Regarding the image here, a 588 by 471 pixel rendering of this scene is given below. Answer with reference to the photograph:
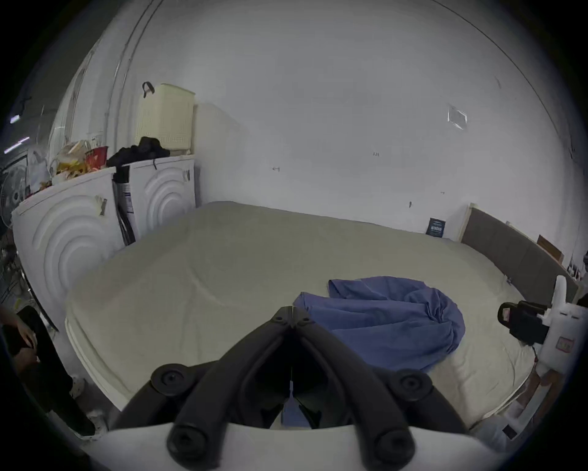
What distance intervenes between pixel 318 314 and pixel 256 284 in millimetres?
193

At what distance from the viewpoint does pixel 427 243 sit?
901mm

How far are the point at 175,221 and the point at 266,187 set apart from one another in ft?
2.101

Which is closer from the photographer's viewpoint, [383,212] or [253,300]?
[253,300]

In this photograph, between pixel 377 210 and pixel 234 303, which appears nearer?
pixel 234 303

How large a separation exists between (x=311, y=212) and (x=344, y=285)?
0.799 meters

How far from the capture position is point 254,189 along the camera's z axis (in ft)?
3.902

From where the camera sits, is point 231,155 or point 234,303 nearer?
point 234,303

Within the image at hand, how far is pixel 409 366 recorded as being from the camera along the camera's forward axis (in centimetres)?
23.0

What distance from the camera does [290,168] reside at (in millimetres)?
1096

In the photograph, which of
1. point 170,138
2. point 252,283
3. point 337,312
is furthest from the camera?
point 170,138

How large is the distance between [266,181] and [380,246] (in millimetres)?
838

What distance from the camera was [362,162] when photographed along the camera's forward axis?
1006mm

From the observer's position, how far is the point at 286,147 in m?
1.045

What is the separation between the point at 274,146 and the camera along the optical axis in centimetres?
105.2

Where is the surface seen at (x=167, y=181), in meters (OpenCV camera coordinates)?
(-0.746, -0.318, 0.811)

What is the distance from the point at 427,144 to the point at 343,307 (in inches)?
48.93

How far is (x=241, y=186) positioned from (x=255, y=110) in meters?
0.557

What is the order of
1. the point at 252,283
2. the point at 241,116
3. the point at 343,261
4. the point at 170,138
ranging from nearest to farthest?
the point at 252,283 → the point at 343,261 → the point at 170,138 → the point at 241,116

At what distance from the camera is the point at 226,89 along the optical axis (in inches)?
35.53

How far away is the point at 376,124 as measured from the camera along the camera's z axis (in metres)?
0.888

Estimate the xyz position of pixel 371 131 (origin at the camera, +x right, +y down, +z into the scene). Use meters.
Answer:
(0.498, -0.675, 0.913)

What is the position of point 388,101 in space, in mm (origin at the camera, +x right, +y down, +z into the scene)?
(616, -887, 801)
